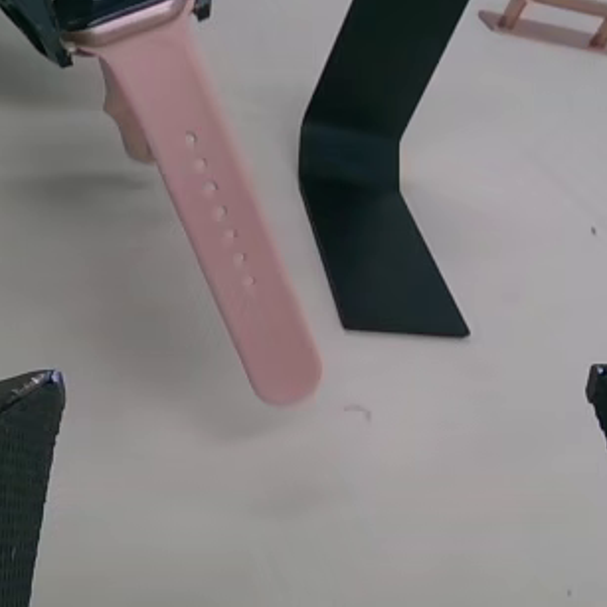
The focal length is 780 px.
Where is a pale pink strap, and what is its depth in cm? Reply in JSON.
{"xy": [159, 99], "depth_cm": 20.7}
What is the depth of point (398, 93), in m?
0.349
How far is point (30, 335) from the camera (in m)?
0.241
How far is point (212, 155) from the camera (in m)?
0.211
